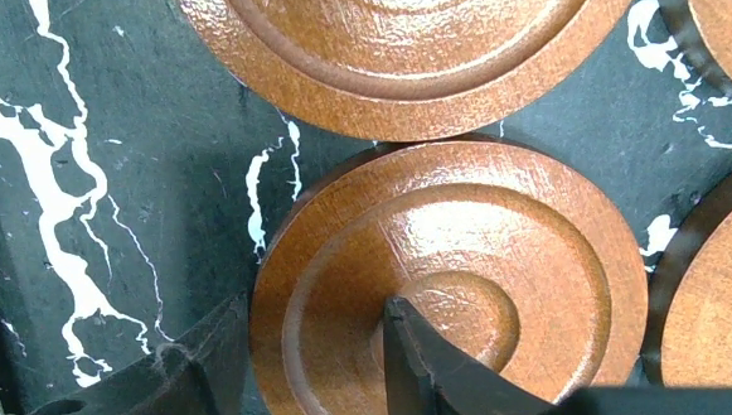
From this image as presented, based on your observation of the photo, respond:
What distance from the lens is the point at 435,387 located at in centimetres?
8.1

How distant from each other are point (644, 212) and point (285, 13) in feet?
0.355

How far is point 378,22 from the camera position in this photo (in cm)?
12.2

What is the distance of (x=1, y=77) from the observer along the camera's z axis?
5.01 inches

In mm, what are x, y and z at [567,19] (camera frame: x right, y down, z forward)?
(44, -41, 123)

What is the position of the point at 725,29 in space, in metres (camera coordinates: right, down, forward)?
(0.080, -0.040, 0.127)

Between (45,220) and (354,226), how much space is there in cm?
8.1

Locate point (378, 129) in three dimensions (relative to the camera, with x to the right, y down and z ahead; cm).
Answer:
(0.3, -1.8, 12.8)

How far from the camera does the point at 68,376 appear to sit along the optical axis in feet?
0.504

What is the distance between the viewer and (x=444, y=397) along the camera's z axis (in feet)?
0.248

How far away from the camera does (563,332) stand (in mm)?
152

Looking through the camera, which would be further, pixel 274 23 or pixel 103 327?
pixel 103 327

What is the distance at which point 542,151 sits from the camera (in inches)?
5.45

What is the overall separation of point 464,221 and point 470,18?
1.87 inches

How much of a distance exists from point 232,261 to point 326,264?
27 mm

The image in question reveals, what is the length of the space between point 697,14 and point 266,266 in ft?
0.375

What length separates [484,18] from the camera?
0.123 metres

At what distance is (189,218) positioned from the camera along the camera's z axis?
0.142m

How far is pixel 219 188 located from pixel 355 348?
57mm

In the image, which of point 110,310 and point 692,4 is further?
point 110,310

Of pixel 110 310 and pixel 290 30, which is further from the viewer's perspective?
pixel 110 310
